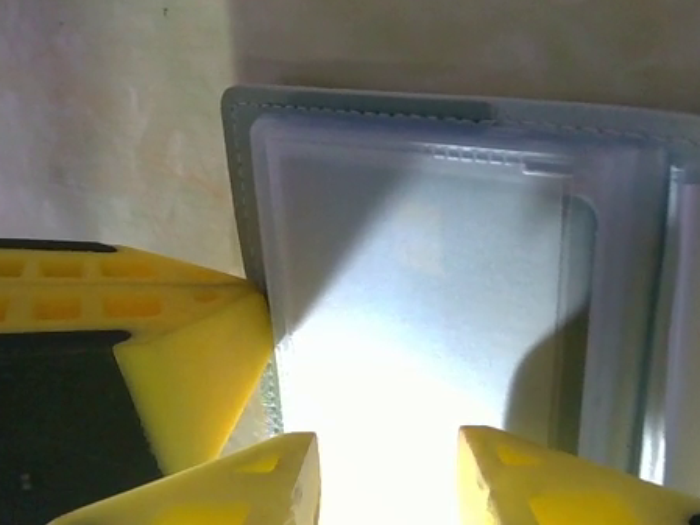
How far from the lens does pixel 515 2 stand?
0.080 meters

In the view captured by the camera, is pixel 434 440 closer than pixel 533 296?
No

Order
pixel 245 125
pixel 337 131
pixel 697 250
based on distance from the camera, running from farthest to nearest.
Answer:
pixel 245 125, pixel 337 131, pixel 697 250

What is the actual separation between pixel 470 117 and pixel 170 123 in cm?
8.4

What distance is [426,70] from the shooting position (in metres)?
0.094

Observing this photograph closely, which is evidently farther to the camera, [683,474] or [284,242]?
[284,242]

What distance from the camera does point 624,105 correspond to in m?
0.076

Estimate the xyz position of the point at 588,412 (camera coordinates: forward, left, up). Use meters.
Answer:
(0.084, -0.033, -0.021)

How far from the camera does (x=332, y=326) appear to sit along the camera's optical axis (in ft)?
0.365

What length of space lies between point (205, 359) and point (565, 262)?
0.217 ft

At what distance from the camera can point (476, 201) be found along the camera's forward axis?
8.2 centimetres

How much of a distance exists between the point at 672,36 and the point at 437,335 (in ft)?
0.173

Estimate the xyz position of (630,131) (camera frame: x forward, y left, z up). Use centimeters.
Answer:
(7.5, -3.6, 1.7)

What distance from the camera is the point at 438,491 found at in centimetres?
10.9

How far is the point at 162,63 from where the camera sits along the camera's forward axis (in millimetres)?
140

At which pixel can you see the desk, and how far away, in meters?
(63, 50), 0.170 meters

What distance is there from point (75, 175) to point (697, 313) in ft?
0.582

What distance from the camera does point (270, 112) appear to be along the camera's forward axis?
115 millimetres
